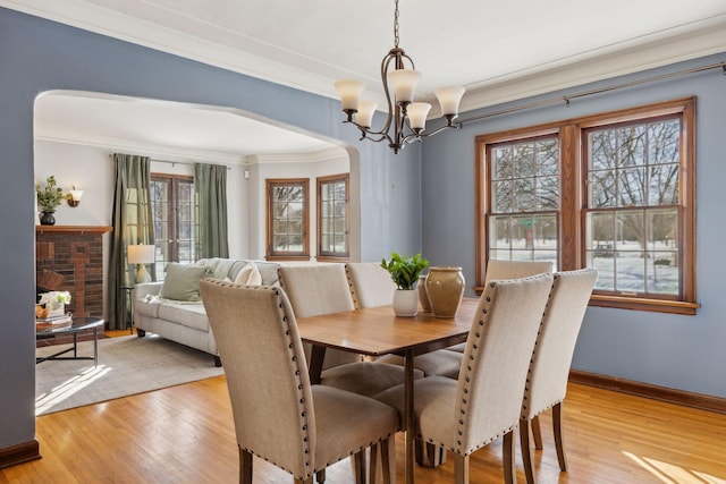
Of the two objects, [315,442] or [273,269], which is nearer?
[315,442]

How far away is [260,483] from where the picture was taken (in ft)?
7.69

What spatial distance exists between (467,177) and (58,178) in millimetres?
5002

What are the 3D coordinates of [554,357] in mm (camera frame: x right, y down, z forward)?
(919, 556, 2281)

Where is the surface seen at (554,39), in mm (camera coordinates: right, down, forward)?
(1337, -1421, 3320)

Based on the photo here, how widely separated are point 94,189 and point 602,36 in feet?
19.7

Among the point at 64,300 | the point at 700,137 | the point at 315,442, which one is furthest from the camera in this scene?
the point at 64,300

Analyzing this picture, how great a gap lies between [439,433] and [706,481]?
1511 millimetres

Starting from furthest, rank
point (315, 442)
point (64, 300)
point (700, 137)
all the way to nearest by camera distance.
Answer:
point (64, 300), point (700, 137), point (315, 442)

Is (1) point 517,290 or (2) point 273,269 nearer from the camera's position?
(1) point 517,290

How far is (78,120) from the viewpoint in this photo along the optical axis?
5391 mm

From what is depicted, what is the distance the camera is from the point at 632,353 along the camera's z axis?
3.62 metres

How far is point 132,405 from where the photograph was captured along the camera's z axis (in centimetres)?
346

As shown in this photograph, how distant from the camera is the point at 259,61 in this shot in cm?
355

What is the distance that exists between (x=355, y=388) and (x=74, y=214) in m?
5.31

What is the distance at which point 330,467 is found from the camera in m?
2.53

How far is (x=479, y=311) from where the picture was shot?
1704mm

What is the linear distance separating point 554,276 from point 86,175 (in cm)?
612

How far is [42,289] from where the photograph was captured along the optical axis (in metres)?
5.44

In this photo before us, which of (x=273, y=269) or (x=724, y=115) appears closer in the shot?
(x=724, y=115)

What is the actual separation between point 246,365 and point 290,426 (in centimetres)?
27

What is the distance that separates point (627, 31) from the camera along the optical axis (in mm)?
3207

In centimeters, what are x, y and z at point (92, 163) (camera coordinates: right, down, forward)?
(-354, -102, 621)
